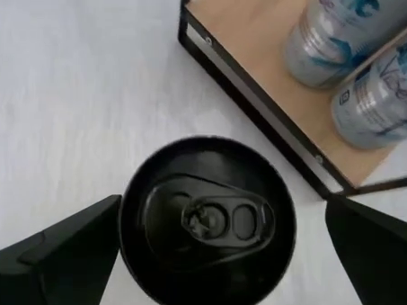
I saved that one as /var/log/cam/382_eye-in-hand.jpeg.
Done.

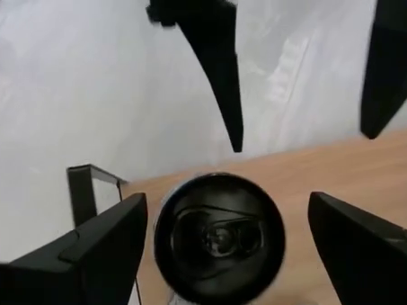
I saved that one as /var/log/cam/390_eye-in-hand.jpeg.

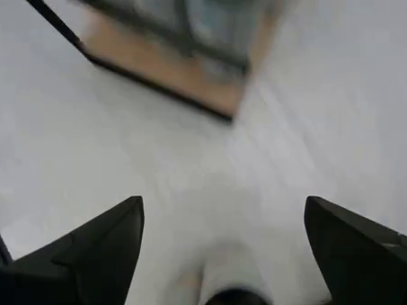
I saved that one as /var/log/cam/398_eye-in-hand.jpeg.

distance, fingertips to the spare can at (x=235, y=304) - 13 centimetres.
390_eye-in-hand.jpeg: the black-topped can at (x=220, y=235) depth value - 12 centimetres.
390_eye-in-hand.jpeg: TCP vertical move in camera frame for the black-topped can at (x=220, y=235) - Down.
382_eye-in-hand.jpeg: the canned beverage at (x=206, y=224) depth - 9 centimetres.
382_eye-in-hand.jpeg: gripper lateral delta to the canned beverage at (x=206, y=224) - Left: 1 centimetre.
